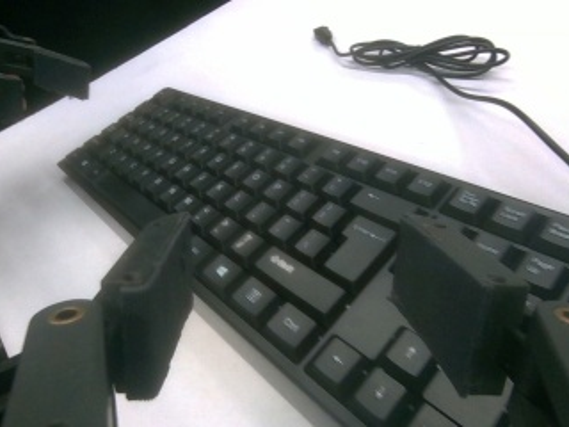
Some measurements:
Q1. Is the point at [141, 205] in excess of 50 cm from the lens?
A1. No.

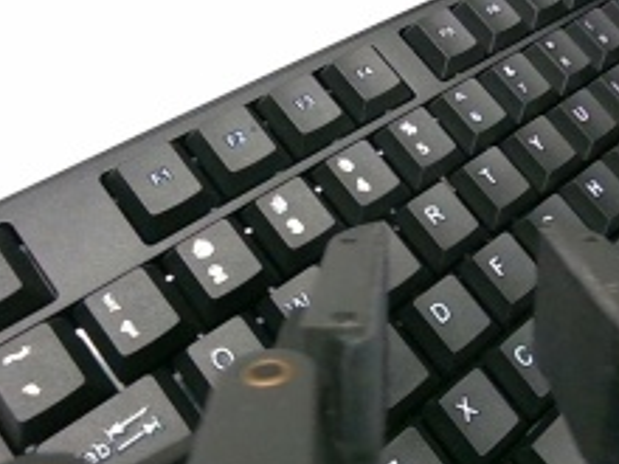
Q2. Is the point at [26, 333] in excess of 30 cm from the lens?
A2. No.

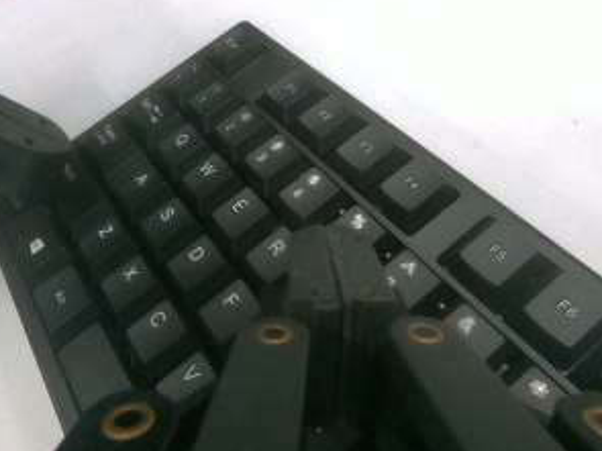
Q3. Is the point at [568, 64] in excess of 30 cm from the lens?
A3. No.

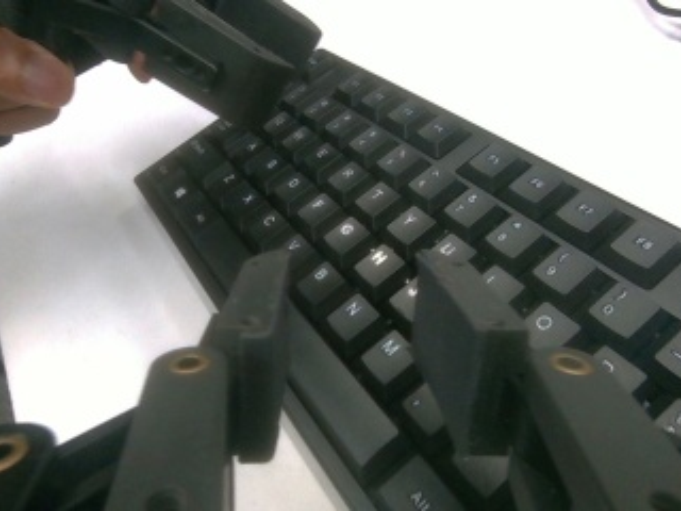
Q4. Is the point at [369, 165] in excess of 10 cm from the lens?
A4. Yes.

